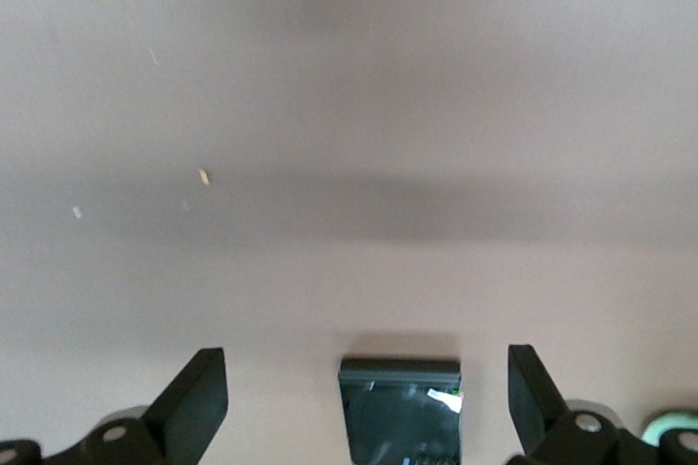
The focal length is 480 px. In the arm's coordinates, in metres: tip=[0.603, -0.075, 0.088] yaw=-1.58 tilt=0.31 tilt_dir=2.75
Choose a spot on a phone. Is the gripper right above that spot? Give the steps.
Phone: pixel (401, 412)
Going straight down, the gripper lands at: (397, 224)
Offset right in the image: about 0.002 m
Offset up in the image: about -0.123 m
Image right, in the arm's axes = (cos(yaw), sin(yaw)) = (cos(-1.58), sin(-1.58)) = (-0.009, -1.000)
Image up, in the arm's axes = (-sin(yaw), cos(yaw)) = (1.000, -0.009)
Move = offset right * image right + offset up * image up = 0.002 * (-0.009, -1.000) + (-0.123) * (1.000, -0.009) = (-0.123, -0.001) m
Target = tip + move = (0.603, -0.075) + (-0.123, -0.001) = (0.480, -0.076) m
Distance to move = sqrt((-0.123)^2 + (-0.001)^2) = 0.123 m
Lined up (within 0.02 m)? 0.123 >= 0.02, so no
